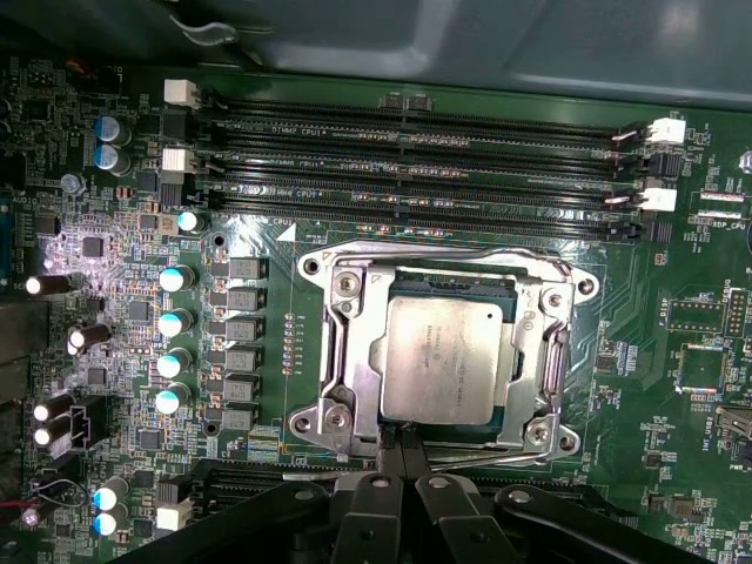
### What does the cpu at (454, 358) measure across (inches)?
1.6 in.

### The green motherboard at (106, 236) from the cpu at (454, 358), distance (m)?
0.127 m.

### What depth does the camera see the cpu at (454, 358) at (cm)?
15.6 cm.

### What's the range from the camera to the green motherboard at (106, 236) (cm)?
16.0 cm.

